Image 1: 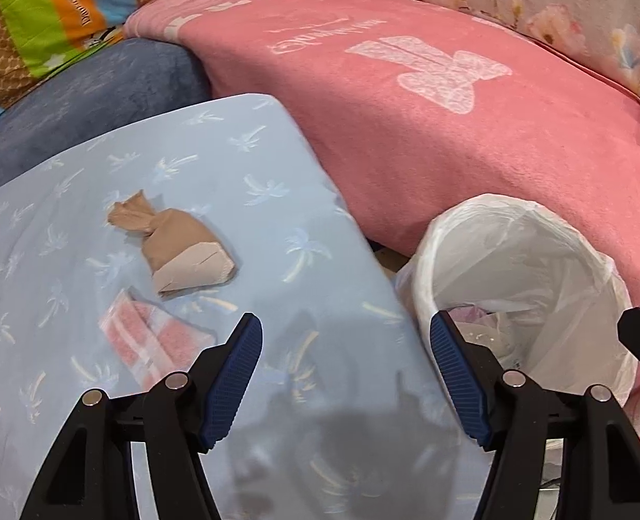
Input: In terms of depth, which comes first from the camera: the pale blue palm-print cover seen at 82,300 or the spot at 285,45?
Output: pale blue palm-print cover seen at 82,300
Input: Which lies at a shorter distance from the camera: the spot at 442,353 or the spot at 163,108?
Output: spot at 442,353
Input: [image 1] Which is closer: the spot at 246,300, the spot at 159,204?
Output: spot at 246,300
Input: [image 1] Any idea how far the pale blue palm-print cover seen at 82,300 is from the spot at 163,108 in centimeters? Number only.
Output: 53.7
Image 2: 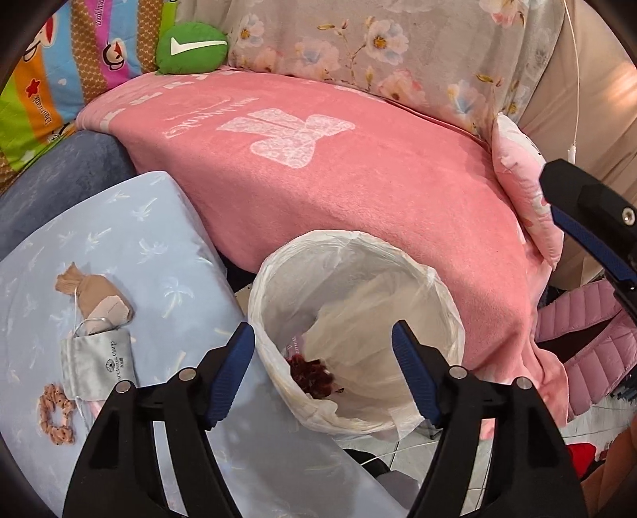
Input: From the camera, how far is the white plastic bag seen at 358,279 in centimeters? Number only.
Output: 38.0
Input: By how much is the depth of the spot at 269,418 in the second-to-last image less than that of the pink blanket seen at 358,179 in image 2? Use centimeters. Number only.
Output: 18.1
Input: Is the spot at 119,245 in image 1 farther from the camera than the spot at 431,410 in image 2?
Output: yes
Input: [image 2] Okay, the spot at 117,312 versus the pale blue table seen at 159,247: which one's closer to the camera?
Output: spot at 117,312
